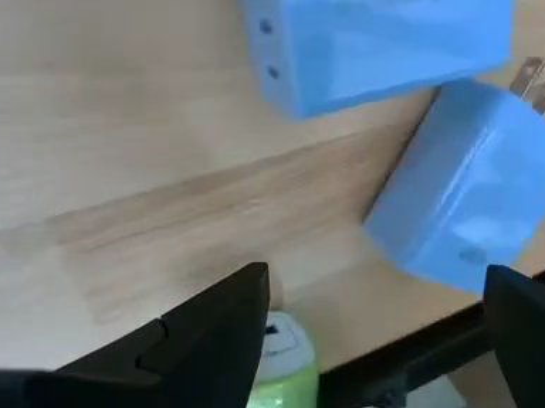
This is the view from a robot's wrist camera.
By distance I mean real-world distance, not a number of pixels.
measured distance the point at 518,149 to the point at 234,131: 82 mm
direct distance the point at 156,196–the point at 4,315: 48 mm
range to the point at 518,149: 126 mm
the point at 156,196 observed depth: 124 mm
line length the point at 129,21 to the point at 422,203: 90 mm
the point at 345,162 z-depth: 140 mm
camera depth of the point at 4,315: 125 mm
